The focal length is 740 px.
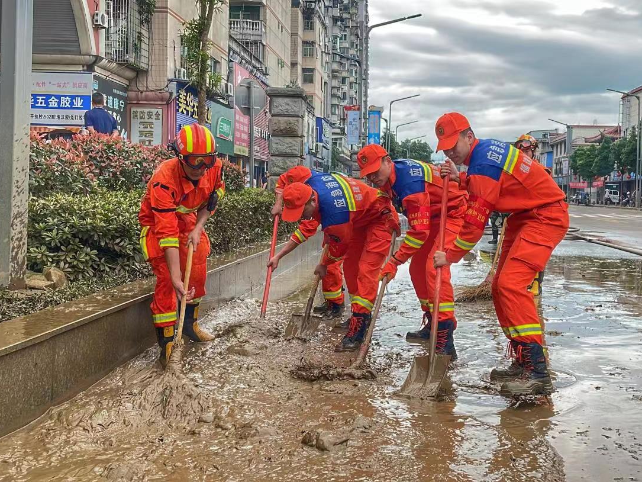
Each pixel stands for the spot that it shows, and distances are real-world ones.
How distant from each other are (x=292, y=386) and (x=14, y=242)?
2.39 meters

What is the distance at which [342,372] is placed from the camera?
15.7ft

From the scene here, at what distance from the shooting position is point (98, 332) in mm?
4620

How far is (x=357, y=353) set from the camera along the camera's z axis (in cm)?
574

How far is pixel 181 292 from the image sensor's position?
476 cm

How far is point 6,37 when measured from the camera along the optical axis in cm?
556

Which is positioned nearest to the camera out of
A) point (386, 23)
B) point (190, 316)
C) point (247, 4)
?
point (190, 316)

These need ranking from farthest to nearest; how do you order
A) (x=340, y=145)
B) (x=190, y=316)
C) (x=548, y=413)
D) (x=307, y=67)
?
(x=340, y=145)
(x=307, y=67)
(x=190, y=316)
(x=548, y=413)

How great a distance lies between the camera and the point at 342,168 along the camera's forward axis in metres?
79.6

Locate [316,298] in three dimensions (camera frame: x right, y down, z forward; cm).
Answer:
(-5, 69, 887)

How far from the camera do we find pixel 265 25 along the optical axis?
40.8 m

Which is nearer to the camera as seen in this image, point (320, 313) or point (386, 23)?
point (320, 313)

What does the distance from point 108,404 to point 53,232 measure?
2555mm

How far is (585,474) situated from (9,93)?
4.62 meters

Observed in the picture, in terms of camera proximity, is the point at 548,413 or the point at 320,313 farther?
the point at 320,313

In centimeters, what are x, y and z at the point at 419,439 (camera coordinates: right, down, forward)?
(48, 96, 361)

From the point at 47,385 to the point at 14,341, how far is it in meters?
0.44

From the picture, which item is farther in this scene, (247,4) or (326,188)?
(247,4)

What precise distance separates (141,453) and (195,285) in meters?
2.17

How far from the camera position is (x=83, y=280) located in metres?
5.98

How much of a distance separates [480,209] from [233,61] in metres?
27.5

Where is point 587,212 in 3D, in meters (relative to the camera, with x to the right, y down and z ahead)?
(14.72, -1.58, 41.07)

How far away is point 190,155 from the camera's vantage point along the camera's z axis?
4858 millimetres
